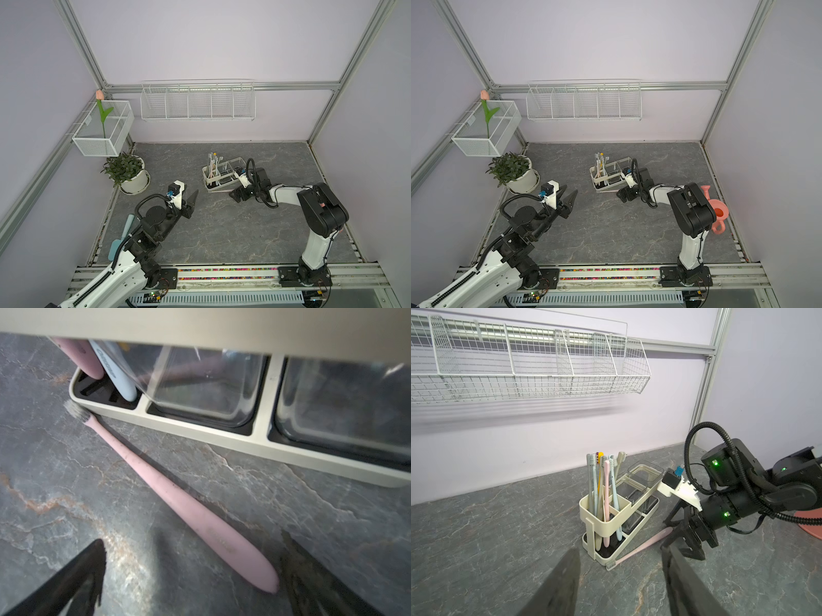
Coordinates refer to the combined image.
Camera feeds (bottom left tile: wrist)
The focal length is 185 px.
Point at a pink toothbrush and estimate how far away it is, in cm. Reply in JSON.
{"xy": [169, 491], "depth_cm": 11.6}
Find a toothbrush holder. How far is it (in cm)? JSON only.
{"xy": [212, 430], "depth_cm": 10.5}
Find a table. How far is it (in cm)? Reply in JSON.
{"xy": [11, 457], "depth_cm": 17.2}
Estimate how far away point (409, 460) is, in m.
0.079
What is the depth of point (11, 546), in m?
0.145
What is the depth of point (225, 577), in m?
0.101
